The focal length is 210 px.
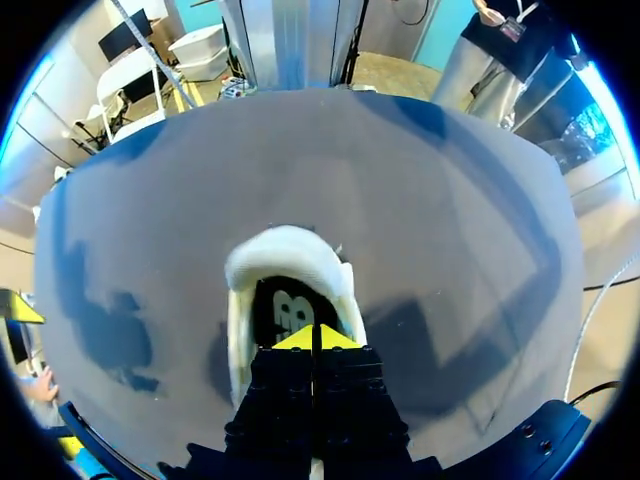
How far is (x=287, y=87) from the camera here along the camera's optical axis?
476 millimetres

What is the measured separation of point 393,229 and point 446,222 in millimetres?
70

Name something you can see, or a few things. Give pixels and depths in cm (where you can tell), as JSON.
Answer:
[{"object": "black insole", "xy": [285, 311], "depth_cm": 13.6}, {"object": "shoe", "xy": [291, 251]}]

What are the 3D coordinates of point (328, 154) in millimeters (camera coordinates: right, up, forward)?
(11, 98, 214)

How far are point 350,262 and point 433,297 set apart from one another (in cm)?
9.6

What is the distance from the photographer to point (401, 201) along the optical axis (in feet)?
0.680

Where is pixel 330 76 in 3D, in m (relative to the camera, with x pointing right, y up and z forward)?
(0.039, 0.521, 0.500)

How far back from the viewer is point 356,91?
239mm

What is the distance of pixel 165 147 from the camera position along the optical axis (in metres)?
0.212

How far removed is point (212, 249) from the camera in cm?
19.0

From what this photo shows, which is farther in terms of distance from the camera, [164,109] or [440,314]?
[164,109]

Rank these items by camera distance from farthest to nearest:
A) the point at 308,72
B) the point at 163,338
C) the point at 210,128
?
the point at 308,72, the point at 210,128, the point at 163,338

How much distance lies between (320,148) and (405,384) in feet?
0.884

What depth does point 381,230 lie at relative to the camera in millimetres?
200

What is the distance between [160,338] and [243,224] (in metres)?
0.162

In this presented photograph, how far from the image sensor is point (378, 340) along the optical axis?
0.590 feet

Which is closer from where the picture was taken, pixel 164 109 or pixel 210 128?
pixel 210 128

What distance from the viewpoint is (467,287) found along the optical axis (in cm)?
19.2
